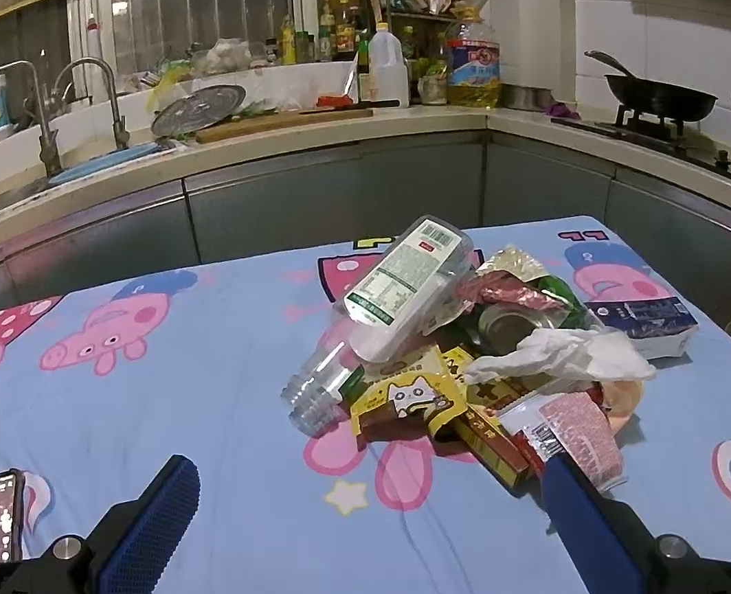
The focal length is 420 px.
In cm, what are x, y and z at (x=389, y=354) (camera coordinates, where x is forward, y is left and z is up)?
(32.0, -1.8, -4.4)

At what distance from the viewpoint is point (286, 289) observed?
1.577 feet

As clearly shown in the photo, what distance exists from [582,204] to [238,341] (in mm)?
791

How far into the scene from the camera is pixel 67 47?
2.854 ft

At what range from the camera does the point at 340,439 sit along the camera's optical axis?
11.69 inches

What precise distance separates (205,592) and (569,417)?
0.258m

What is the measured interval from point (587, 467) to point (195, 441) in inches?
11.18

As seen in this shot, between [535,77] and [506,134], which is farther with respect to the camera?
[535,77]

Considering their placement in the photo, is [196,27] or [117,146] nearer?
[117,146]

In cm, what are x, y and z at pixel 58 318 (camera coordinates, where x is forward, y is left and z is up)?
(47.6, 42.9, -2.0)

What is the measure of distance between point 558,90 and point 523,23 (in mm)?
285

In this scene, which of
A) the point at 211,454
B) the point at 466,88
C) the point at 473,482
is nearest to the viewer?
the point at 473,482

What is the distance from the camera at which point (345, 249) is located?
562 mm

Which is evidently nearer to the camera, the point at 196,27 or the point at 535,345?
the point at 535,345

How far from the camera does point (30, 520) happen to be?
0.715 ft

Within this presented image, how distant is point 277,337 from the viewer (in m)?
0.404

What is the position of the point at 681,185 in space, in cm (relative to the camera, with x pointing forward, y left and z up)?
(60.7, -58.8, 22.5)

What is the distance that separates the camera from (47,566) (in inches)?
2.03

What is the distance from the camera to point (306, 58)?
1.244 metres

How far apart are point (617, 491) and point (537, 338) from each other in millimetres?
128

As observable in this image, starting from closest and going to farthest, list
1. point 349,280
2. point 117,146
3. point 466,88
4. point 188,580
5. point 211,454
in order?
point 188,580 → point 211,454 → point 349,280 → point 117,146 → point 466,88

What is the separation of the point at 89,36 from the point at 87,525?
1.309 metres

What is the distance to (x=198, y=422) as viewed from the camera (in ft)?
1.033
